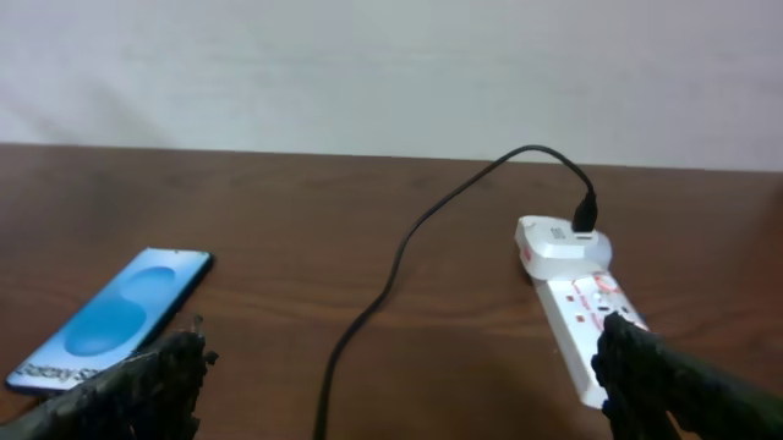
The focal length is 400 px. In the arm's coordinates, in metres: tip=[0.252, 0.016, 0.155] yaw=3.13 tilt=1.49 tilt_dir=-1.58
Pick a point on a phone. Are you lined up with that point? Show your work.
Phone: at (129, 312)
Where the gripper would land if it went straight down: below the picture
Gap right in the picture ≈ -0.210 m
Gap up in the picture ≈ 0.172 m
Picture right, in the arm's axes = (cos(yaw), sin(yaw)) = (cos(3.13), sin(3.13)) = (-1.000, 0.012)
Picture up, in the arm's axes = (-sin(yaw), cos(yaw)) = (-0.012, -1.000)
Move = gap right × picture right + gap up × picture up = -0.210 × (-1.000, 0.012) + 0.172 × (-0.012, -1.000) = (0.208, -0.175) m
New position = tip + move = (0.252, 0.016) + (0.208, -0.175) = (0.460, -0.159) m
Length of the move = √(0.208² + (-0.175)²) = 0.272 m
Lined up (within 0.02 m)? 0.272 ≥ 0.02, so no
